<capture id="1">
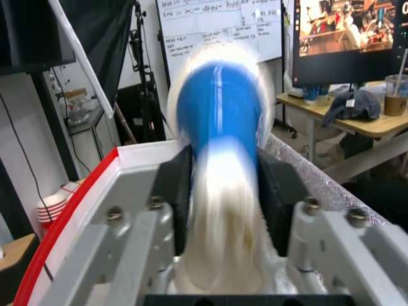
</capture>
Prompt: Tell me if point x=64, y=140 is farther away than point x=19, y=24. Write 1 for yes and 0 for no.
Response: 1

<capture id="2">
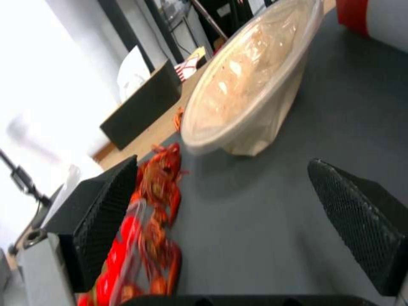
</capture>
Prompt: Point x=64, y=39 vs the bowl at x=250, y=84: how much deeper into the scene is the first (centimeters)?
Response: 28.7cm

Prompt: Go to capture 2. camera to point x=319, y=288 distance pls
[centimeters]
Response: 13.5cm

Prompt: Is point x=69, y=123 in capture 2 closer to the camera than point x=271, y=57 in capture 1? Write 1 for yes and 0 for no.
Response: 1

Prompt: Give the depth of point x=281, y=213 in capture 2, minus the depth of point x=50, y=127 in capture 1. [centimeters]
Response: -89.4cm

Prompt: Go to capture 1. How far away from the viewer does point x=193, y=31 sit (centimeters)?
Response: 231.1cm

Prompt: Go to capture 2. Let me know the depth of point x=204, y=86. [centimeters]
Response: 29.3cm

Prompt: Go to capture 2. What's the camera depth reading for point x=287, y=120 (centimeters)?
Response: 24.7cm

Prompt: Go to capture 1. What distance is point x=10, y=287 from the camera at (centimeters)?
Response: 52.4cm

